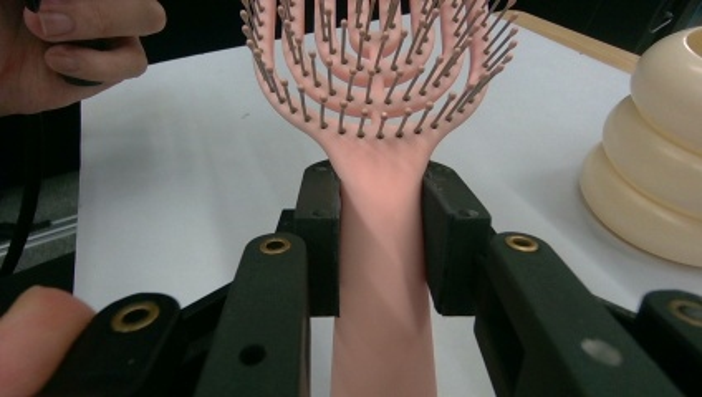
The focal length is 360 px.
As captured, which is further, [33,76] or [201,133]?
[201,133]

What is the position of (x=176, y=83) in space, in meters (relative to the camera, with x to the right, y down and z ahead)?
(-0.177, -0.116, 0.363)

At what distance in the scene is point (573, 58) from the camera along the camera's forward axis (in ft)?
1.279

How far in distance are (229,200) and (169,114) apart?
5.37 inches

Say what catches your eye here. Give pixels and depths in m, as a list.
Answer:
- cup [654,166]: 0.180 m

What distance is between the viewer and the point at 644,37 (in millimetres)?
1220

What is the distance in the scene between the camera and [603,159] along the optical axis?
0.709 feet

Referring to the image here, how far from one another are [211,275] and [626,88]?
1.307ft

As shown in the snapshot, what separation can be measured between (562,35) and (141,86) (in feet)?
1.727

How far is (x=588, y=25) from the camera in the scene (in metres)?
1.191

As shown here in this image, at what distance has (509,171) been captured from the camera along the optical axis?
0.260 m

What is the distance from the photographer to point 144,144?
29.1 cm

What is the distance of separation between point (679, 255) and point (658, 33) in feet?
4.811

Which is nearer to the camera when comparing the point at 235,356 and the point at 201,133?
the point at 235,356

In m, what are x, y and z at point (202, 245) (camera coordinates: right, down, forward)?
(-0.089, 0.029, 0.217)

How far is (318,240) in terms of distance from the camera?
7.7cm

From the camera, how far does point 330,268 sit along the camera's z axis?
0.256ft

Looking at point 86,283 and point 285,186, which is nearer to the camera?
point 86,283
